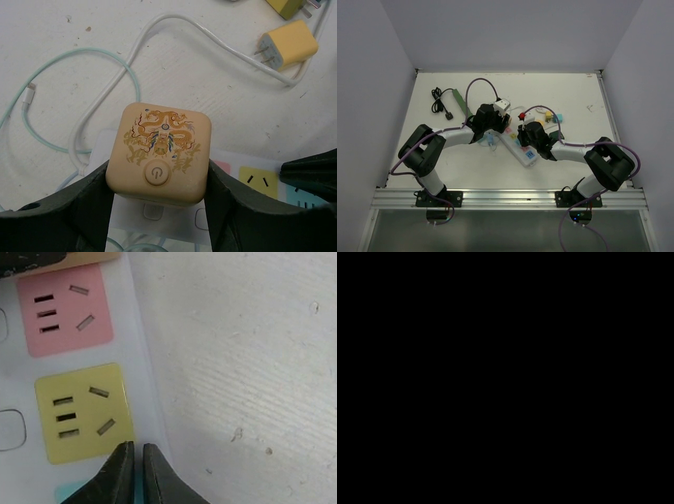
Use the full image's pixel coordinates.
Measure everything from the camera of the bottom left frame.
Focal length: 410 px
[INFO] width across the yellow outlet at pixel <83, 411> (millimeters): 33
